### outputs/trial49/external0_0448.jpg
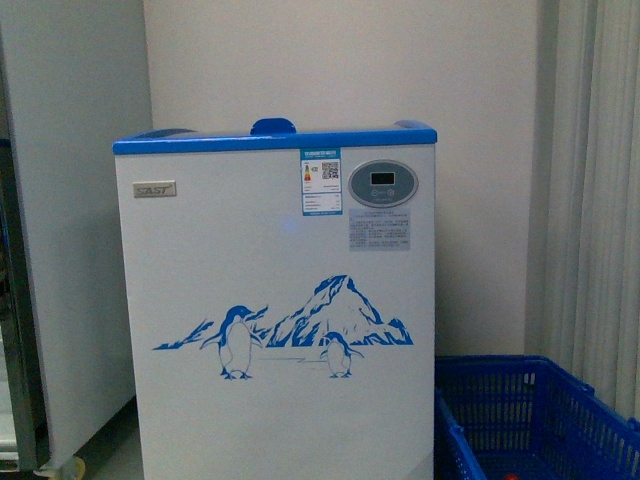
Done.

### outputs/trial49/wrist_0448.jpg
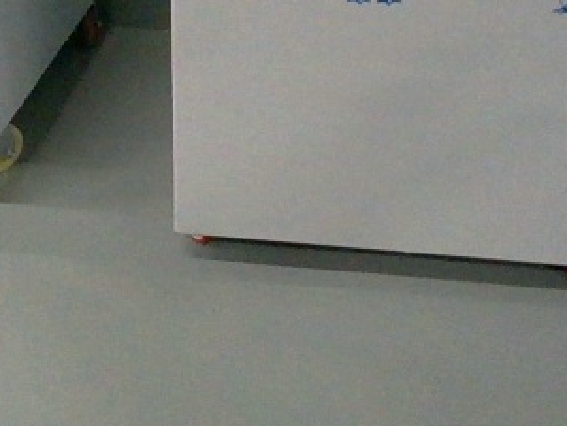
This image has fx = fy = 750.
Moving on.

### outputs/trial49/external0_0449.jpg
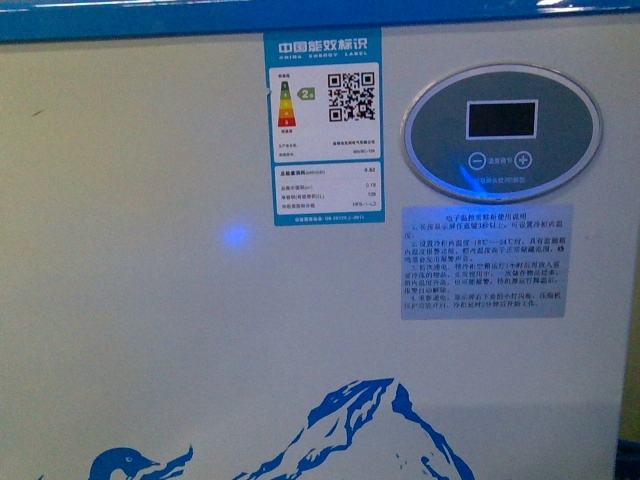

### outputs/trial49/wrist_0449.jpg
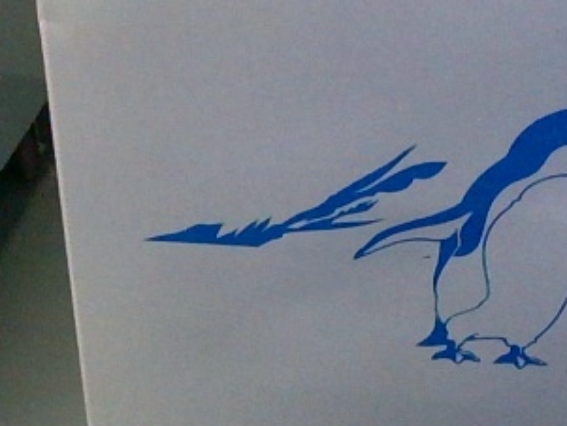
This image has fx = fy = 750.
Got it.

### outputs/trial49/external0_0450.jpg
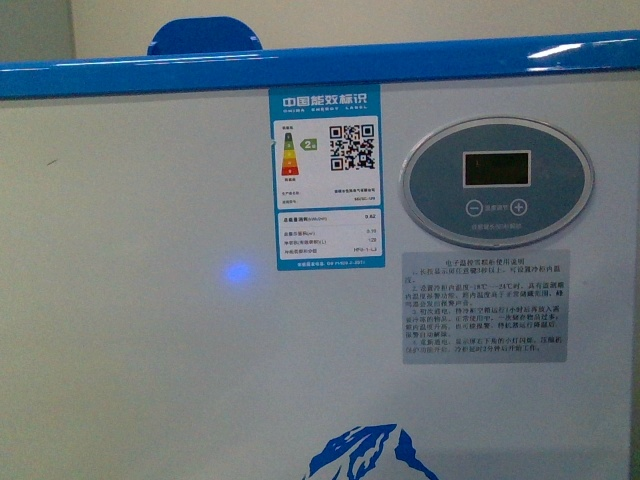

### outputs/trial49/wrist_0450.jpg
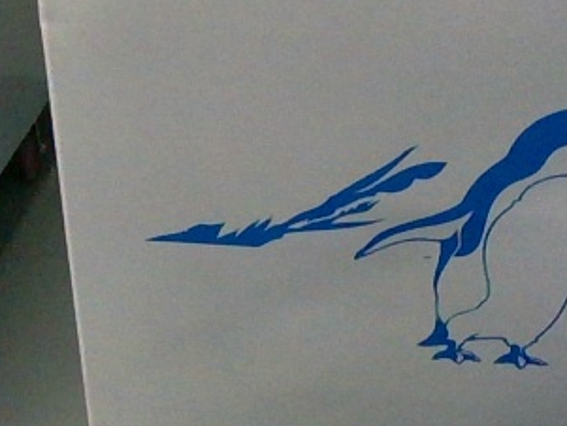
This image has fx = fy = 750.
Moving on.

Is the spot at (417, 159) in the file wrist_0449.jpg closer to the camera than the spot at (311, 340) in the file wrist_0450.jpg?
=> Yes
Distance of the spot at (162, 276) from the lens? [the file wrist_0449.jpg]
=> 317 mm
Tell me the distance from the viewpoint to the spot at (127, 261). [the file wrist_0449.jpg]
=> 313 mm
